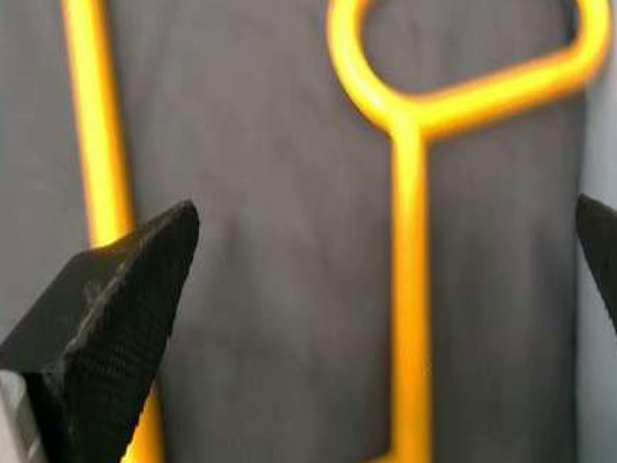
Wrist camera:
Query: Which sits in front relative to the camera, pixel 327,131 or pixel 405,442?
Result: Pixel 405,442
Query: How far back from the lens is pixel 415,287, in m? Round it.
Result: 0.16 m
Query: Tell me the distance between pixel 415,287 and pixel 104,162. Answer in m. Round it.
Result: 0.11 m
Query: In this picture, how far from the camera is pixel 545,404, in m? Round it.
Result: 0.16 m
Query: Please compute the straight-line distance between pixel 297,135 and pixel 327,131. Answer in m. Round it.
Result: 0.01 m
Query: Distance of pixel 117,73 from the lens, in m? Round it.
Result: 0.17 m
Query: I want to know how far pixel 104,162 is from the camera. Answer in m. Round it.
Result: 0.16 m
